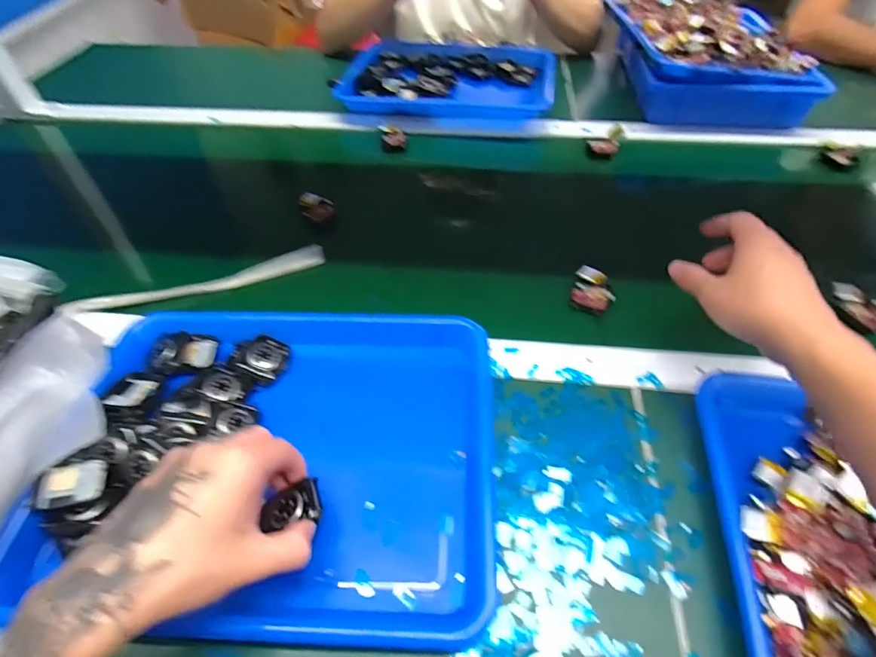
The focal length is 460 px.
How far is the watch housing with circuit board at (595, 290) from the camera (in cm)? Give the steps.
Edges: (572, 284), (615, 299)
Physical size ≈ 4.7 cm
Apparent size = sqrt((615 - 572)^2 + (299 - 284)^2) = 46 px
Depth = focal length * physical size / apparent size = 460 * 4.7 / 46 = 47.0 cm
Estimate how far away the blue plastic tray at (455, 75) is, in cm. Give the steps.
Edges: (336, 81), (554, 90)
Physical size ≈ 36.7 cm
Apparent size = sqrt((554 - 336)^2 + (90 - 81)^2) = 218 px
Depth = focal length * physical size / apparent size = 460 * 36.7 / 218 = 77.4 cm
